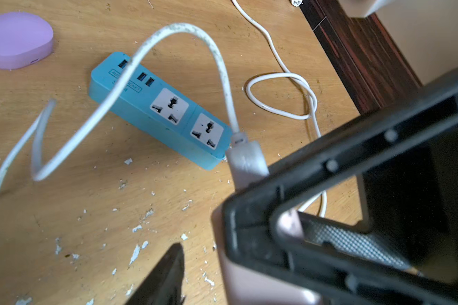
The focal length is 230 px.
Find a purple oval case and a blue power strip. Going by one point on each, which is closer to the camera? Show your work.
Purple oval case: at (12, 38), depth ≈ 21.0 cm
Blue power strip: at (151, 105), depth ≈ 24.8 cm
Depths: 21.0 < 24.8
Answer: purple oval case
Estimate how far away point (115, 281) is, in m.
0.192
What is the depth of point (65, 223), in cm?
19.1
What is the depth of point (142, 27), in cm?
32.9
